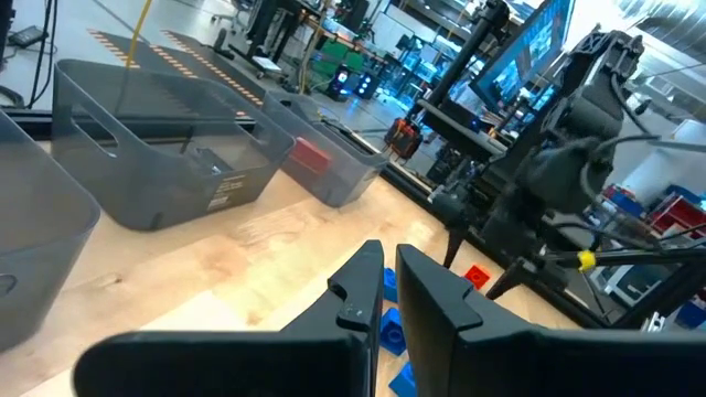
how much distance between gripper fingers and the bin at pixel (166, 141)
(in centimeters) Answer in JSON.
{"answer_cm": 40.2}

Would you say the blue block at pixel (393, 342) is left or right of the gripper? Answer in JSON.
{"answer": "right"}

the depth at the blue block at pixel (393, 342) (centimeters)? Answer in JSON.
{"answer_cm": 34.0}

